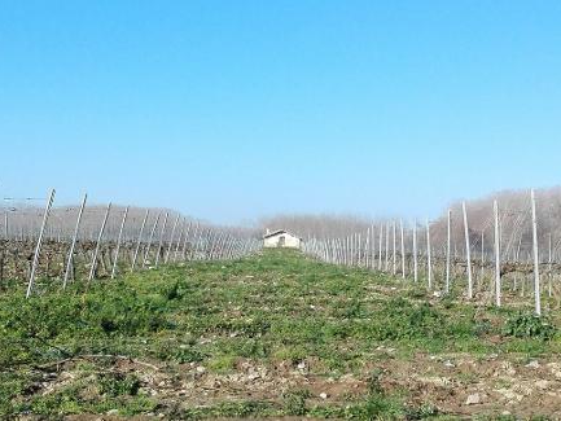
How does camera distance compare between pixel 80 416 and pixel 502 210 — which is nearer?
pixel 80 416

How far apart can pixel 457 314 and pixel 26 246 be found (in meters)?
22.9

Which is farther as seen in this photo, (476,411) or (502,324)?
(502,324)

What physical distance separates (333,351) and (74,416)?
4.33 metres

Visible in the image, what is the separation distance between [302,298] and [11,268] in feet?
46.1

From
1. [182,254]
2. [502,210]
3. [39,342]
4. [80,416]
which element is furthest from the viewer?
[182,254]

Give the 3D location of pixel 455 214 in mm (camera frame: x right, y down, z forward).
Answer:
(8873, 199, 40612)

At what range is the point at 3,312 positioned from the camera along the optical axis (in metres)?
13.2

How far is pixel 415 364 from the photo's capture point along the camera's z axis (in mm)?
9765

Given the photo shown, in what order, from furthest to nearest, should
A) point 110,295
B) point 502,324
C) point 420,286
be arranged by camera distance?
point 420,286 → point 110,295 → point 502,324

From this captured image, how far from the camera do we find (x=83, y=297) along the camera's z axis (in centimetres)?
1674

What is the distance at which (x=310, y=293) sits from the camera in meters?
20.2

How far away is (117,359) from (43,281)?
14158 millimetres

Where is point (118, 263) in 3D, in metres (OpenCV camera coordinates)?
(-7.53, 2.47, 37.06)

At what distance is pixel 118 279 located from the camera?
83.4ft

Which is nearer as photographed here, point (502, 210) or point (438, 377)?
point (438, 377)

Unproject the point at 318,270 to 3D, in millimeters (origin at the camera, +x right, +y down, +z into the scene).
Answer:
(1582, 2512, 33672)

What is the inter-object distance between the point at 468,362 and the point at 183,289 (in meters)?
11.8

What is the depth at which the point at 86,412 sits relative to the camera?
7.22 metres

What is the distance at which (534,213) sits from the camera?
1556 centimetres

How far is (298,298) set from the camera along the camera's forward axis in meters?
18.9

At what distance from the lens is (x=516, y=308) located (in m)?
17.5

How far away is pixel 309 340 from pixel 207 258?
40.1 metres
